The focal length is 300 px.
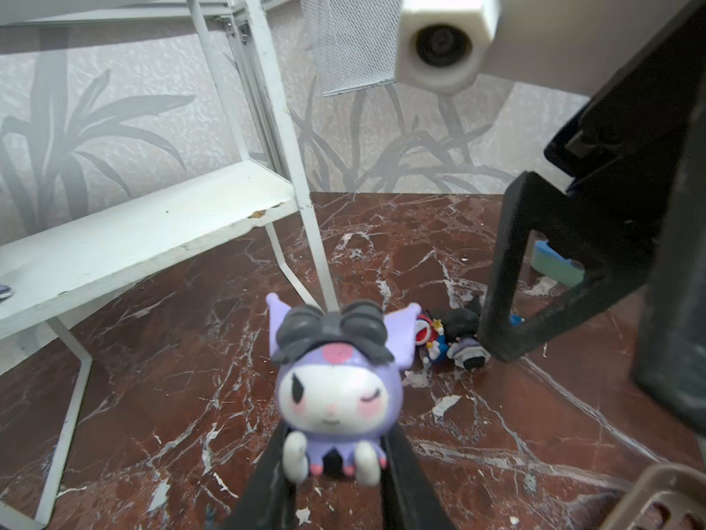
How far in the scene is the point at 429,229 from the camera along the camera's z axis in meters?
0.482

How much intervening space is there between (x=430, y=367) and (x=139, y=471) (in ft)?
0.898

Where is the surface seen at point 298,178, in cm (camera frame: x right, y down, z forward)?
(-4.0, -6.0, 21.8)

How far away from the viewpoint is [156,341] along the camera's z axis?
0.385m

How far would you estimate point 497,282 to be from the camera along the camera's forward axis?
0.429 feet

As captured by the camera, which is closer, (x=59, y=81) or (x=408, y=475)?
(x=408, y=475)

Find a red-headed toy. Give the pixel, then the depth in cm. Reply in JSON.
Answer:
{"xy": [430, 337], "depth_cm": 28.5}

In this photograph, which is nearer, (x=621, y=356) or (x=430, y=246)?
(x=621, y=356)

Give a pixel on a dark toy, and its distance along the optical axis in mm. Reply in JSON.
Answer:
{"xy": [465, 341], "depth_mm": 267}

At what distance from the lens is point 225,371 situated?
1.063 feet

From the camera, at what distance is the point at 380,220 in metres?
0.542

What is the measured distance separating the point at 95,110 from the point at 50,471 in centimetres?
50.1

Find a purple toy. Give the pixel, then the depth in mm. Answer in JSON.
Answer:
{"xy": [336, 394], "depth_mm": 69}

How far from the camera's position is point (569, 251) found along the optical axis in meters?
0.139

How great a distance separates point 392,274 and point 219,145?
543 mm

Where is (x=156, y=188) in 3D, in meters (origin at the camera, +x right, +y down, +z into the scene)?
(-0.396, -0.143, 0.579)

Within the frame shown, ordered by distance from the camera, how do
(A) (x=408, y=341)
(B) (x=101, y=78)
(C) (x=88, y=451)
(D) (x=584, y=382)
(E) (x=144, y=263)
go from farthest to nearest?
(B) (x=101, y=78), (C) (x=88, y=451), (D) (x=584, y=382), (E) (x=144, y=263), (A) (x=408, y=341)

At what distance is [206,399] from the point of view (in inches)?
11.81

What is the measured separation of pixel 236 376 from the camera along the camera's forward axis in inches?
12.41

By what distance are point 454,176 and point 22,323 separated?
649mm
